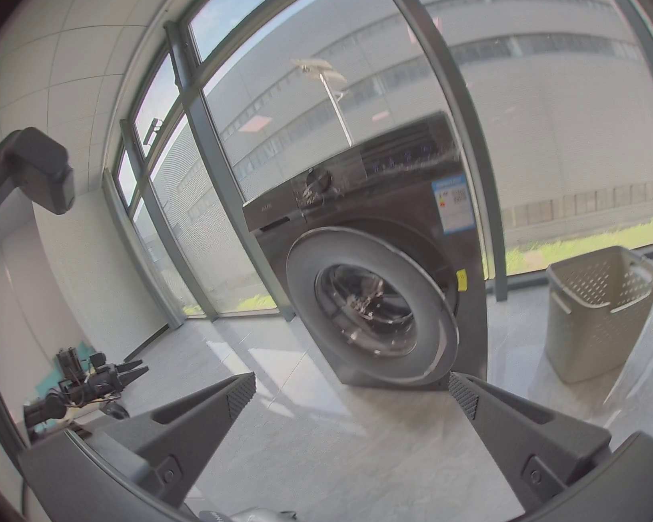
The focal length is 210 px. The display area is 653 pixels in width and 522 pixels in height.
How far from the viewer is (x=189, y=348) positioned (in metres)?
1.94

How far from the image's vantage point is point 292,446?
2.073 ft

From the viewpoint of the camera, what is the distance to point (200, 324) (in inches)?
99.87

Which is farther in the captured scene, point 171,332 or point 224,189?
point 171,332

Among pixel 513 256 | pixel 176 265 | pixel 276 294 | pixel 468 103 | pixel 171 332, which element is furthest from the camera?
pixel 171 332

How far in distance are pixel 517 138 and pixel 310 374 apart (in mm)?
1472

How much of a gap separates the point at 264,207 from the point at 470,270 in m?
0.54

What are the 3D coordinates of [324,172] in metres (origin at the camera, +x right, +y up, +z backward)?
(-0.006, 0.192, -0.435)

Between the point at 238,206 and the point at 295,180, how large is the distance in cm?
111.1

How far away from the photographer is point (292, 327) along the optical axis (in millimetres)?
1523

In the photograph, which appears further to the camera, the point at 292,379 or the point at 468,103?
the point at 292,379

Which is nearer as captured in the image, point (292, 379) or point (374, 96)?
point (374, 96)

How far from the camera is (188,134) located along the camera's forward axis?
4.704ft

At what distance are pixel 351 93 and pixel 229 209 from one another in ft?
3.41

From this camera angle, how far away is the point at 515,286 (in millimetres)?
817

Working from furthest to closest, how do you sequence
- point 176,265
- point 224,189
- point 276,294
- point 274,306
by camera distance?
point 176,265
point 274,306
point 276,294
point 224,189

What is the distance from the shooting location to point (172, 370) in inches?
63.88

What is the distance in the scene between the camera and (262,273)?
4.944ft

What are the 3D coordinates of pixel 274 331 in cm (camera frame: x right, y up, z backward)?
(-42.0, -55.0, -158.3)

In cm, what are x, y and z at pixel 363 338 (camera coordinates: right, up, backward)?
(11.5, -24.5, -62.8)

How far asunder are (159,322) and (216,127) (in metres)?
3.15

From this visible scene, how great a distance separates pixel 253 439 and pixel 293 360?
0.49 m

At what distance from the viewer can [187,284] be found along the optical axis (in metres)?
2.28
